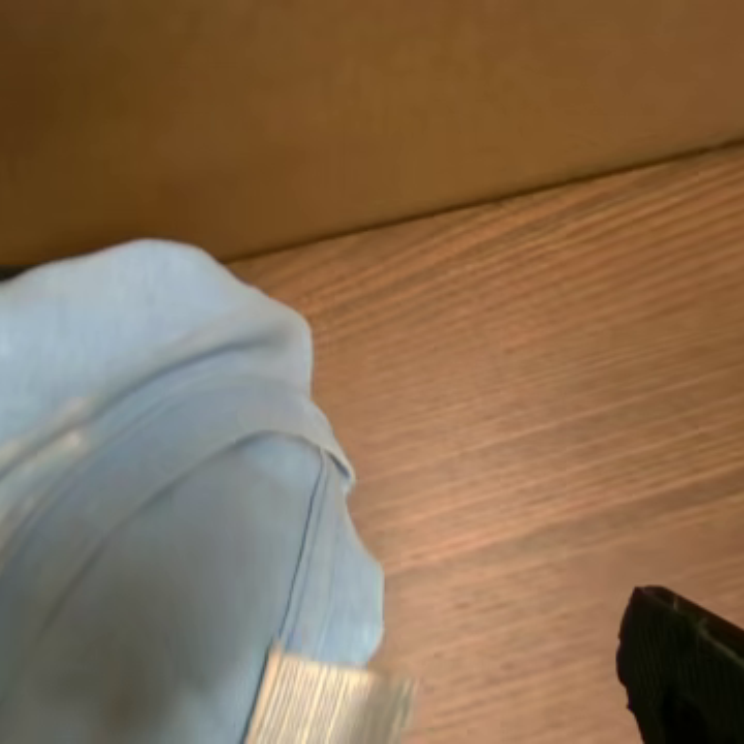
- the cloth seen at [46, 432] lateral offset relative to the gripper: left 5.5 cm
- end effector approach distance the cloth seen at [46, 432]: 5.4 cm
